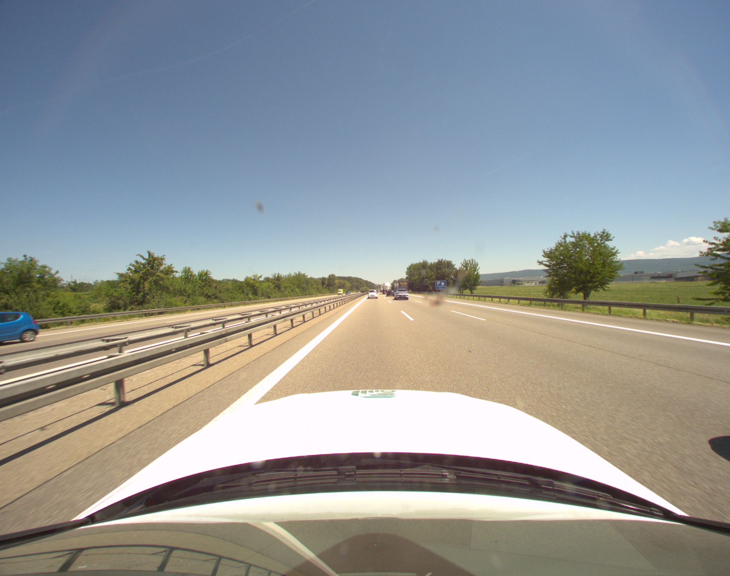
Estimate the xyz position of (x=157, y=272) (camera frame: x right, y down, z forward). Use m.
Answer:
(-24.27, -1.54, 31.14)

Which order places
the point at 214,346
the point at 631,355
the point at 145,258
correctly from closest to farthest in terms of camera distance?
the point at 214,346
the point at 631,355
the point at 145,258

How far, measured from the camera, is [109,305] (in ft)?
90.0

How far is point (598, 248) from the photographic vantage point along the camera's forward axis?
22.4m

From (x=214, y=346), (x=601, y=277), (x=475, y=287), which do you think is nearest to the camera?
(x=214, y=346)

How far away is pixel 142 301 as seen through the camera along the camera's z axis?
96.0 ft

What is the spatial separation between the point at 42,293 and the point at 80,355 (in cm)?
2674

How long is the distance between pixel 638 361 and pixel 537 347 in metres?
1.84

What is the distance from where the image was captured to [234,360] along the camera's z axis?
6.10 meters

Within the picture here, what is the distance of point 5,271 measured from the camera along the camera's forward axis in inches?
744

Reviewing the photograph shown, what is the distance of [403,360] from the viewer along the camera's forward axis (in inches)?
230

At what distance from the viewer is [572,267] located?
2392cm

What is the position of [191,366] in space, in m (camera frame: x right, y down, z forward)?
(-3.75, 1.67, 5.75)

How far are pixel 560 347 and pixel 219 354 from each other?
342 inches

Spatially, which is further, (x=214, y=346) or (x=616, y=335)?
(x=616, y=335)

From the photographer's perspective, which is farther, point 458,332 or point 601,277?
point 601,277

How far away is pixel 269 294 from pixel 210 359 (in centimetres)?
6341

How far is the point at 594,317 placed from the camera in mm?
13908

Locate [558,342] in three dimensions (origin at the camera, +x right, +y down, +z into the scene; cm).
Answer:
(528, 154, 765)

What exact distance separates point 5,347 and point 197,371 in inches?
501

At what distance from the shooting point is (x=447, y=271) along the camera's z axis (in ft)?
232

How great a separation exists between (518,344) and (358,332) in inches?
200

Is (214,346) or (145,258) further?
(145,258)
